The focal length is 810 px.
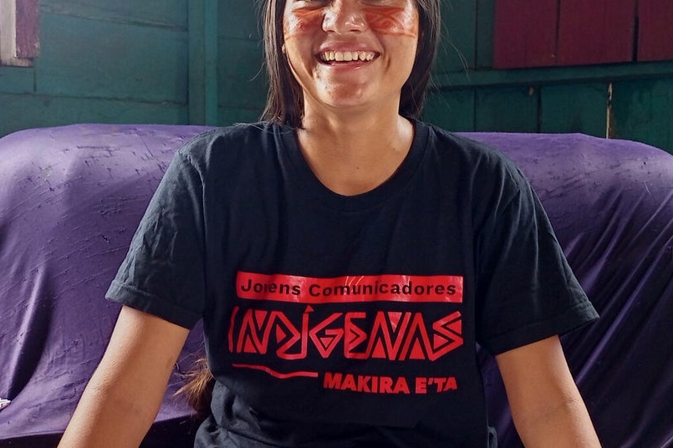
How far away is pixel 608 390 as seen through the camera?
4.26 feet

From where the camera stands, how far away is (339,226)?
934 mm

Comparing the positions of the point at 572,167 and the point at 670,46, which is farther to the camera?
the point at 670,46

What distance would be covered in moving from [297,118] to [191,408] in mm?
496

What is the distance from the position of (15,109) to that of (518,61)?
5.96 ft

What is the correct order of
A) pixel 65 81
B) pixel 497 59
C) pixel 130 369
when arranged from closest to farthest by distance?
pixel 130 369 → pixel 65 81 → pixel 497 59

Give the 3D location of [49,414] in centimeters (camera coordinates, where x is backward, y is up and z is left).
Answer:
(-127, -30, 44)

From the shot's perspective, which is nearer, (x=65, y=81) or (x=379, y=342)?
(x=379, y=342)

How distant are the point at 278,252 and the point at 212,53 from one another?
2063mm

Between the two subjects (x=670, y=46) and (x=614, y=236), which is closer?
(x=614, y=236)

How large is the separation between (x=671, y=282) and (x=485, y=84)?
2004mm

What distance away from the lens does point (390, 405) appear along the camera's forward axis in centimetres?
90

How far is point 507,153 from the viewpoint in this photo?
149cm

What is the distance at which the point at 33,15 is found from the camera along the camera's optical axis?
219 centimetres

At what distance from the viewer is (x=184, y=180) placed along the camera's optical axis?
3.08ft

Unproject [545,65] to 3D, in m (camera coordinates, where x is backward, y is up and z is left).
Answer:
(-3.04, 0.59, -0.78)

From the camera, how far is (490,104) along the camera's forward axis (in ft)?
10.7

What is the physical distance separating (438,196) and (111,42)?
195cm

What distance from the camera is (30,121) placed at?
244cm

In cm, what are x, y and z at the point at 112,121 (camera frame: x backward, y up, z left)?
(-263, 33, 72)

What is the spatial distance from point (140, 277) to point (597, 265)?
802 millimetres

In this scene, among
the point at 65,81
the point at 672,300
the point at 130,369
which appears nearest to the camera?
the point at 130,369

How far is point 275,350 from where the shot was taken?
36.0 inches
